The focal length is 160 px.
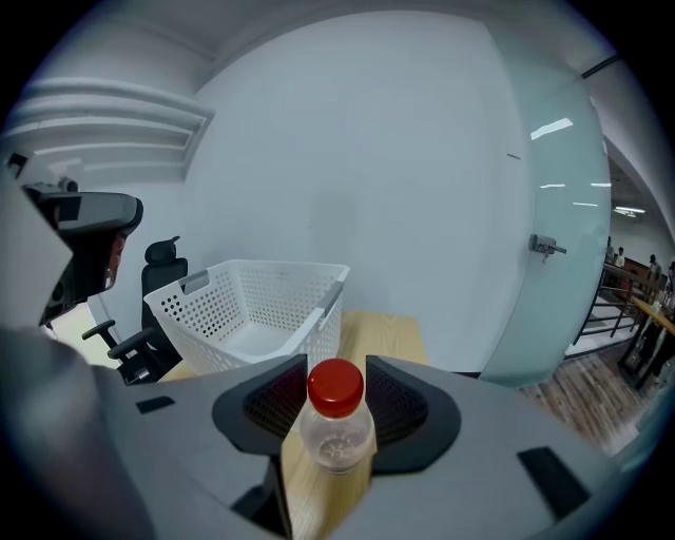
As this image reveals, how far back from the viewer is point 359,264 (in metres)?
0.82

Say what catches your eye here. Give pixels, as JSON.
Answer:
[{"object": "small clear bottle", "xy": [338, 427]}]

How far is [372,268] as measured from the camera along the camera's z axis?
0.81 meters

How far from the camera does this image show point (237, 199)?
891 mm

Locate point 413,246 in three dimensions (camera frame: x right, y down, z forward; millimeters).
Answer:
(371, -136, 711)

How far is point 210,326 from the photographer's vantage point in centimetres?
34.0

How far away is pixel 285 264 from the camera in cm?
36.2

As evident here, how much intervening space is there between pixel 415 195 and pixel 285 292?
674 millimetres

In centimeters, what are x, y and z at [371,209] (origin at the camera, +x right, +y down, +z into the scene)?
(16.8, -30.8, 71.1)

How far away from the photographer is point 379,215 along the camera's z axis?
71.1 centimetres

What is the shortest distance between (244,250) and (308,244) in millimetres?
506

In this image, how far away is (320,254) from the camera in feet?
2.83

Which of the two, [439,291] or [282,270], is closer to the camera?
[282,270]

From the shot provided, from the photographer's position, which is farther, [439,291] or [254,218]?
[254,218]

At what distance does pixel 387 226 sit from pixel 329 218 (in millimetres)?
288

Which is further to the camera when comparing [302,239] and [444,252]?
[302,239]

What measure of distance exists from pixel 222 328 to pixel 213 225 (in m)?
1.05

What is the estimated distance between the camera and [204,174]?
35.47 inches
